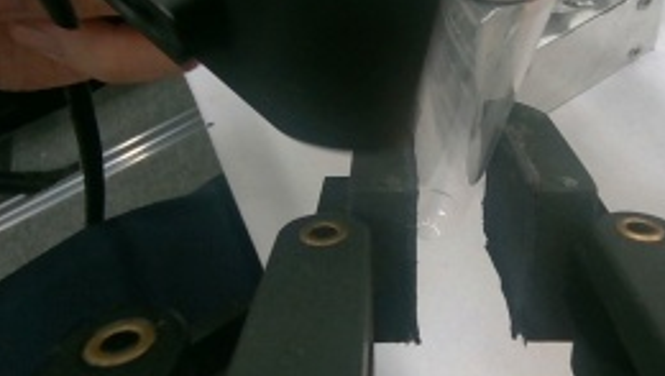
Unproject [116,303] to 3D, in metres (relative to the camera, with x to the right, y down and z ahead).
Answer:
(-0.117, 0.062, 0.326)

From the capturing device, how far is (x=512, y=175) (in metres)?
0.084

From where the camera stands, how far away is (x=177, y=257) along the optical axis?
335mm

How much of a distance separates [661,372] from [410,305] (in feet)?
0.126

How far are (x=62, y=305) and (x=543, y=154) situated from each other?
31.2 cm

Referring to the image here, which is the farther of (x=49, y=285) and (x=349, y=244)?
(x=49, y=285)

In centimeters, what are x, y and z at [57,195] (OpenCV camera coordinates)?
(-60.7, 1.4, 133.2)

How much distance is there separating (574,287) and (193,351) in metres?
0.052

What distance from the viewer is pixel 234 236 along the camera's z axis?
0.333 m

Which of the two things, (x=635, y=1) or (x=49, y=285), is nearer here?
(x=635, y=1)

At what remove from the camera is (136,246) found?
34.6 centimetres

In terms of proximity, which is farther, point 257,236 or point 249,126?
point 249,126

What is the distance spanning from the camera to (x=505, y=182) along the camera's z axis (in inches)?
3.47

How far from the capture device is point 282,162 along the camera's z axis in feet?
0.958

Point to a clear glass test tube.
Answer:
[479,49]

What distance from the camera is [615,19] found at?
0.758 feet

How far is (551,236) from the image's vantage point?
7.7 centimetres

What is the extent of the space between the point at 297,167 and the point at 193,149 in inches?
40.46
